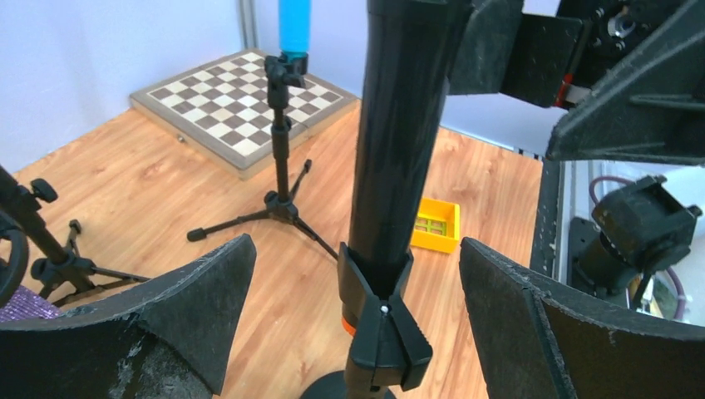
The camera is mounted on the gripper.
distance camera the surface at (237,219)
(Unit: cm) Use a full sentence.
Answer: The camera sees the surface at (237,219) at a depth of 46.3 centimetres.
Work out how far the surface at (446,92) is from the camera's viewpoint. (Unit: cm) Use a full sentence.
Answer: The surface at (446,92) is at a depth of 14.9 centimetres.
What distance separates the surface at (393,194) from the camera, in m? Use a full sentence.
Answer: The estimated depth of the surface at (393,194) from the camera is 0.166 metres.
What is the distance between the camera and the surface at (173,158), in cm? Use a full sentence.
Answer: The distance between the lens and the surface at (173,158) is 55.8 centimetres.
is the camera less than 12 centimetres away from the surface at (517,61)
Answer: Nope.
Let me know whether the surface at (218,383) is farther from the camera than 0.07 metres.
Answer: Yep.
